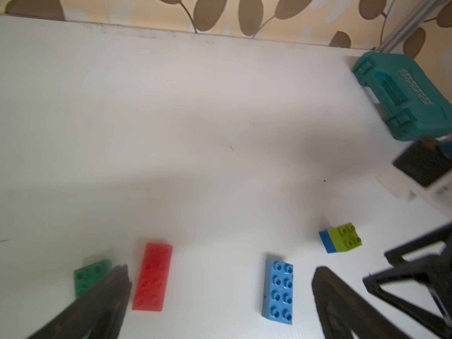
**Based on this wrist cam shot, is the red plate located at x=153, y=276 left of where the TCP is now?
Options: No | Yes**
Yes

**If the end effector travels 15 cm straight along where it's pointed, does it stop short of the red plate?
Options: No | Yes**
No

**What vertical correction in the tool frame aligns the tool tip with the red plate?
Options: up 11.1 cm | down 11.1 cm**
down 11.1 cm

